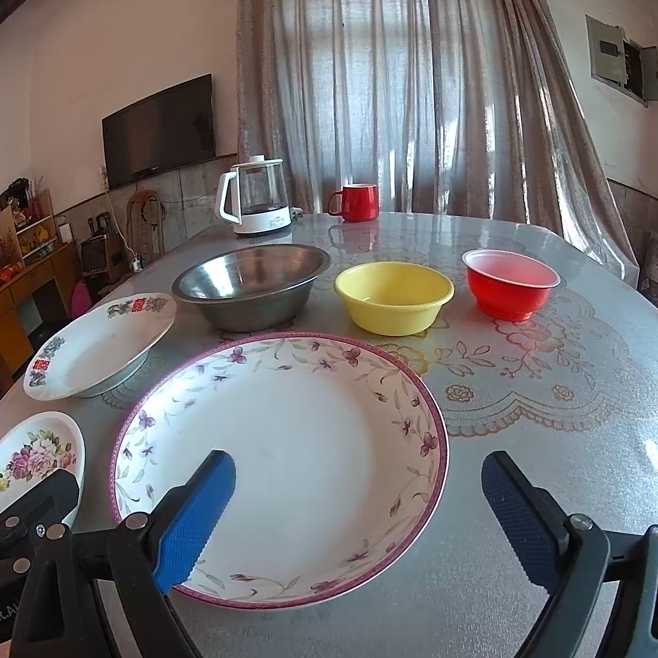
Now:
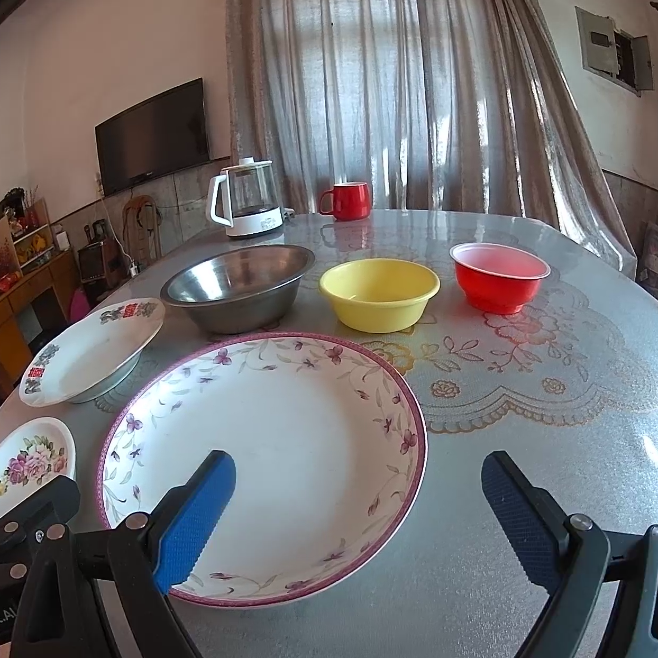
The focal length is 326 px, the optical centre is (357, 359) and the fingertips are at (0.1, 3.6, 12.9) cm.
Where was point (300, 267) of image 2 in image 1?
[315, 267]
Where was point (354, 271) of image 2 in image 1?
[369, 273]
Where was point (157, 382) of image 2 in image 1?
[171, 378]
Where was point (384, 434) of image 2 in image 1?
[403, 436]
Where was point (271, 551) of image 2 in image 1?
[292, 552]
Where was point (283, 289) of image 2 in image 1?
[298, 289]
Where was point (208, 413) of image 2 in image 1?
[221, 412]
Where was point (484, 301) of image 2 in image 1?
[495, 307]
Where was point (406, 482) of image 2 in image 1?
[428, 484]
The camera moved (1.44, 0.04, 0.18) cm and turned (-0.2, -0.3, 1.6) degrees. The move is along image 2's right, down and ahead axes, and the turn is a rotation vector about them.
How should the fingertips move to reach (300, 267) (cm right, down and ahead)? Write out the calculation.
Same point in image 1: (315, 267)
Lens distortion: small
Without the rotation = (315, 267) rotated by (0.2, 0.3, -1.6) degrees = (314, 267)
Shift in x = 314 - 300 = 14 px
Pixels from centre = 314 - 357 = -43 px
Depth = (focal length * move right - pixels from centre * move ahead) / shift = (326 * 1.44 - (-43) * 0.18) / 14 = (469.44 - (-7.74)) / 14 = 477.18 / 14 = 34.1 cm
Right of the camera: about -6.2 cm
Down from the camera: about -10.0 cm
Offset = (right, down, depth) - fingertips = (-6.2, -10.0, 34.1) - (0.1, 3.6, 12.9) = (-6.3, -13.6, 21.2) cm
Would the fingertips close on that exact spot? no
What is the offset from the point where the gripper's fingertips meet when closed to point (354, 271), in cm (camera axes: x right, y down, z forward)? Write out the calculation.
Same point in image 1: (369, 273)
Lens distortion: too large to triangulate
Estimated depth: about 34.5 cm
Right of the camera: about -0.4 cm
Down from the camera: about -9.6 cm
Offset = (right, down, depth) - fingertips = (-0.4, -9.6, 34.5) - (0.1, 3.6, 12.9) = (-0.5, -13.2, 21.6) cm
Would the fingertips close on that exact spot? no
